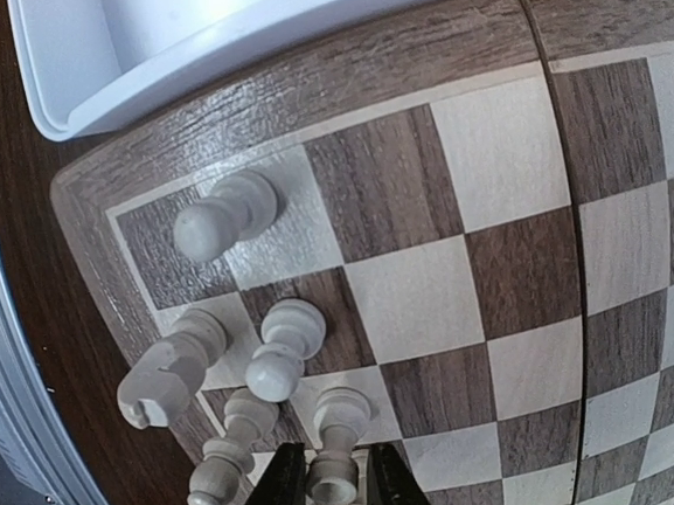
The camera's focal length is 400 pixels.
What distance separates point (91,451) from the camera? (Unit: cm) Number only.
19.1
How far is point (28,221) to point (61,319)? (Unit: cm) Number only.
4.8
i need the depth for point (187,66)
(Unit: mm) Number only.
70
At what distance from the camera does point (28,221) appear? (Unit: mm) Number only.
138
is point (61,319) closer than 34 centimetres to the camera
Yes
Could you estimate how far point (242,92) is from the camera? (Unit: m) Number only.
0.085
